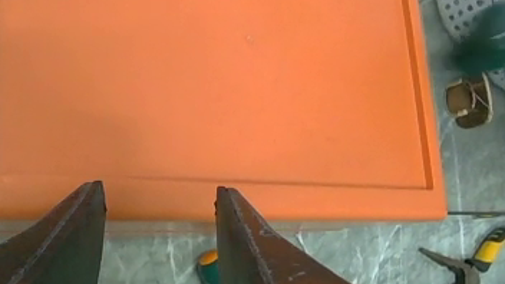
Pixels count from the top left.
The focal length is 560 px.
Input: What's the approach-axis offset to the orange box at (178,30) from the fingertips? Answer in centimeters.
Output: approximately 10.1 cm
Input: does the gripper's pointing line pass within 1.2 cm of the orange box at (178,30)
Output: no
